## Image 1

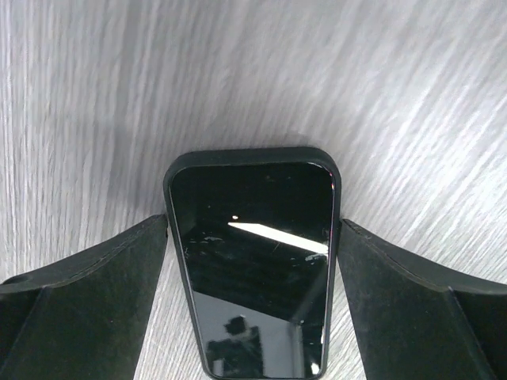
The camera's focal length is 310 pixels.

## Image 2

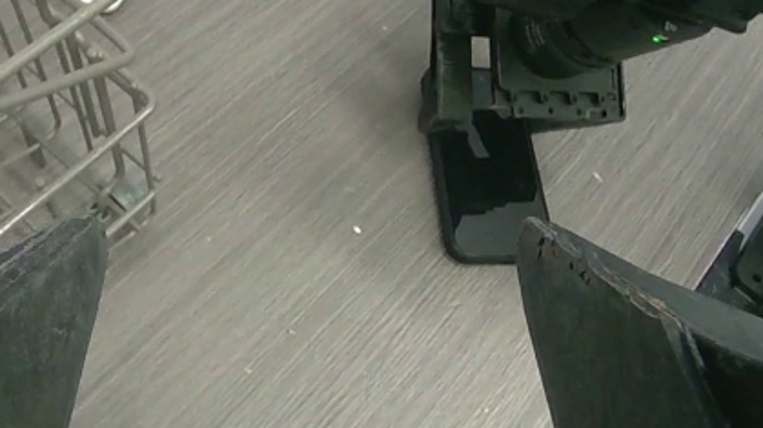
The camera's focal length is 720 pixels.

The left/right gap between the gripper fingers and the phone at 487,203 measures 11.2 cm to the right.
